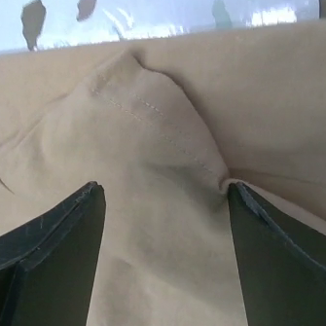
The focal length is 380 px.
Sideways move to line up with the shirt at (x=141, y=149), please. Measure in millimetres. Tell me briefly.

Probably 10 mm left.

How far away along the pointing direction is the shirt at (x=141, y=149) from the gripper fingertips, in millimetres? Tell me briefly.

23 mm.

